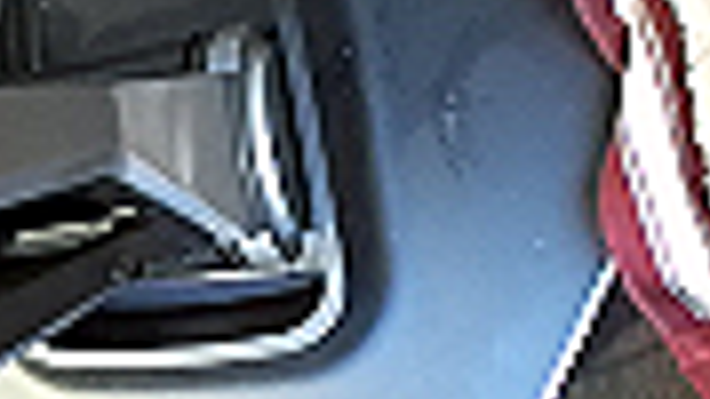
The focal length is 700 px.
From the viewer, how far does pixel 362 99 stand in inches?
15.33

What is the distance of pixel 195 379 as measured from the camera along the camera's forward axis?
16.29 inches

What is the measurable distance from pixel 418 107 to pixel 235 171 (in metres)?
0.124

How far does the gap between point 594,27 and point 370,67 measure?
0.109 meters

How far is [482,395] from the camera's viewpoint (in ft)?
1.292

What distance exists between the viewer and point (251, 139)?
1.031 feet

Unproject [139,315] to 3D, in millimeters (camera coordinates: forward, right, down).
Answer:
(422, -133, 73)

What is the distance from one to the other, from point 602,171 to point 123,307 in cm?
27.9

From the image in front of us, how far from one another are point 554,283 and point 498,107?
0.094m

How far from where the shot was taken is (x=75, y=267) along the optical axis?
213mm

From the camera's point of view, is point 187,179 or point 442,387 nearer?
point 187,179

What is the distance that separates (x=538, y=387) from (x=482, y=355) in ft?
0.100

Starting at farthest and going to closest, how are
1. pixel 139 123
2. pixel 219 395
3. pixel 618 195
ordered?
pixel 219 395 > pixel 618 195 > pixel 139 123

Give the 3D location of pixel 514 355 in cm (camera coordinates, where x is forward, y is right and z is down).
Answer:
(38.9, 8.0, 8.0)

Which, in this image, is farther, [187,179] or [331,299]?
[331,299]

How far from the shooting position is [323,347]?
1.320ft

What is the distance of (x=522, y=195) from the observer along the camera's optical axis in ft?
1.256

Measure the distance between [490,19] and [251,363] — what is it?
0.232 meters

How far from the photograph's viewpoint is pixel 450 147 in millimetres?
386

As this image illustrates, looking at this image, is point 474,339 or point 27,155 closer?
point 27,155

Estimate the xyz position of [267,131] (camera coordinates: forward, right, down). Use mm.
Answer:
(322, -41, -32)

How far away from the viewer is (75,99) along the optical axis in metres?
0.201

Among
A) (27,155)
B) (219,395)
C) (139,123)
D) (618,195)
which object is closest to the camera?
(27,155)
